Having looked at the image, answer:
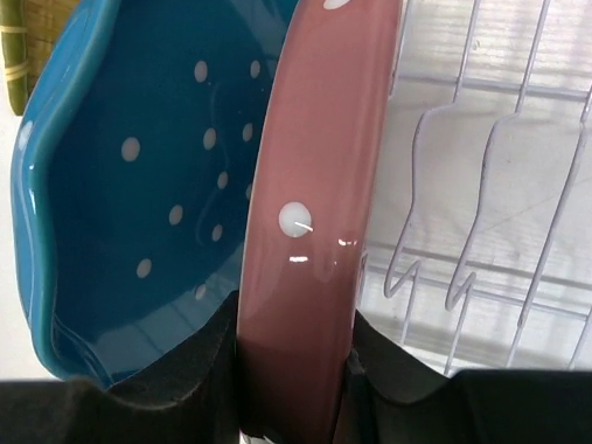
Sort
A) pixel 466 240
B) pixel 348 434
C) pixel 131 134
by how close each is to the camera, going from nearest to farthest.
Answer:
pixel 348 434
pixel 131 134
pixel 466 240

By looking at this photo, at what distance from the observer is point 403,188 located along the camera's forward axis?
273 millimetres

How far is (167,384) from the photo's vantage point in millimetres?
76

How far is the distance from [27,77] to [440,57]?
0.198 meters

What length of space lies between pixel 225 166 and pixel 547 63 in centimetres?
17.3

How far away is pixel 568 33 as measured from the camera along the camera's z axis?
0.752 ft

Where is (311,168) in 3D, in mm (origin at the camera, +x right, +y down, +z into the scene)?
(3, -11, 96)

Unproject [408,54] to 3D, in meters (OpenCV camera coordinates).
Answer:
(0.061, -0.092, 0.253)

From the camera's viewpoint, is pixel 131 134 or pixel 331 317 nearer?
pixel 331 317

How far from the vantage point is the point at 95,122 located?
5.01 inches

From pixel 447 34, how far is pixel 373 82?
0.578 feet

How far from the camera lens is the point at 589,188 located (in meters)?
0.246

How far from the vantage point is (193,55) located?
159 mm

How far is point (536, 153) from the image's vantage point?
0.814ft

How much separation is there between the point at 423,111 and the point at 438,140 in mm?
18

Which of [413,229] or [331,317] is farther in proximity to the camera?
[413,229]

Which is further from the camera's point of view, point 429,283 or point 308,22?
point 429,283

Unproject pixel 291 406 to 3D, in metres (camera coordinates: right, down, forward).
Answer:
(-0.001, 0.040, 0.099)

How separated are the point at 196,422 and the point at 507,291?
0.248 metres

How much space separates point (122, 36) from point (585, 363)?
0.297m

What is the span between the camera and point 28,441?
3.2cm

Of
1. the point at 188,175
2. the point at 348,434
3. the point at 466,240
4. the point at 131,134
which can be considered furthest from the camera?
the point at 466,240

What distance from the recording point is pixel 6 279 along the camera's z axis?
391mm
